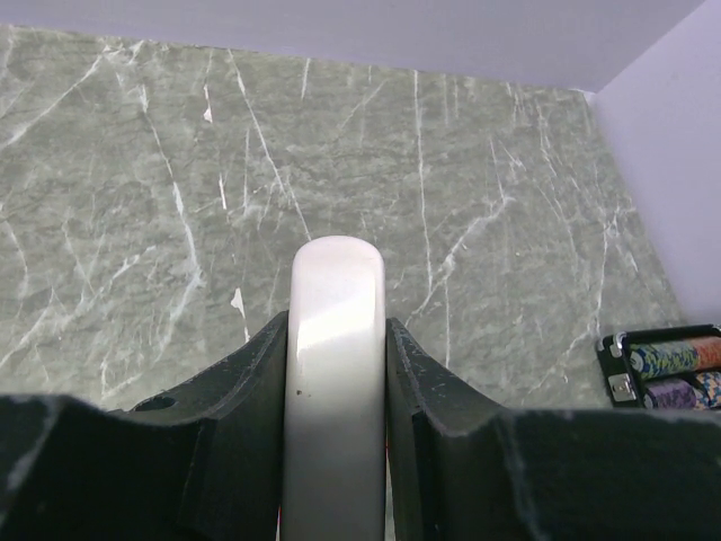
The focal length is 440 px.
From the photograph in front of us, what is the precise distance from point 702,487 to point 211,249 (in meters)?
0.396

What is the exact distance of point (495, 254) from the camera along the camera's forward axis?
1.704ft

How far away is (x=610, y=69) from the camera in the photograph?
69.0 centimetres

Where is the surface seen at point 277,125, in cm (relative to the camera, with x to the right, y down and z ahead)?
(-8.7, -15.7, 46.8)

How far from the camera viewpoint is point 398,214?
0.485 meters

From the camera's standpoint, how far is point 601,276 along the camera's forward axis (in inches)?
22.70

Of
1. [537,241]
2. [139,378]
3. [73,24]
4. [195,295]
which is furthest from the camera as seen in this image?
[537,241]

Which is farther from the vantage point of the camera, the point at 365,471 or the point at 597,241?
the point at 597,241

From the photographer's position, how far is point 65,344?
0.325 meters

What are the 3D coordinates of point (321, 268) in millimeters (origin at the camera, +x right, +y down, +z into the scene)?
(-11, -1, 126)

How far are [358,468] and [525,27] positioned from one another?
0.621 meters

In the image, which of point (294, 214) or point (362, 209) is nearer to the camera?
point (294, 214)

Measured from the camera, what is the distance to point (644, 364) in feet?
1.602

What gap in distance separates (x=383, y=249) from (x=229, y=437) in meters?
0.397

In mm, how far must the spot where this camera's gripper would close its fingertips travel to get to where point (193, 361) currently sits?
247

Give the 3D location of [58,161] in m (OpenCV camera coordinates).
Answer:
(-0.255, -0.095, 0.370)

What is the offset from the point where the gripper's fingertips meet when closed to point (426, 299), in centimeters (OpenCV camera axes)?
(7.6, 0.9, 31.1)

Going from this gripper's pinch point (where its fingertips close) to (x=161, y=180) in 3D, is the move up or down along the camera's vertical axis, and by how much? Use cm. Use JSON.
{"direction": "up", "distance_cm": 10.2}

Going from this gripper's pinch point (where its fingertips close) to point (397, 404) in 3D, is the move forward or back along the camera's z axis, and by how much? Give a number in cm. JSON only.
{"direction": "back", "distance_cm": 4.8}

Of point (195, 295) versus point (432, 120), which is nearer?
point (195, 295)

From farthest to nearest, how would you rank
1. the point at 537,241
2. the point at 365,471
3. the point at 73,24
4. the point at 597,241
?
1. the point at 597,241
2. the point at 537,241
3. the point at 73,24
4. the point at 365,471

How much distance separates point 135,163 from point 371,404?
0.370 metres

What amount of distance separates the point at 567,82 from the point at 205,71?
1.815ft

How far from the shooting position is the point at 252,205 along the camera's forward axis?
423mm

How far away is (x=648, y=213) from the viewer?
26.34 inches

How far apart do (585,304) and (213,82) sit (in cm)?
50.2

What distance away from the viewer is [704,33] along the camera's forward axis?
1.959 feet
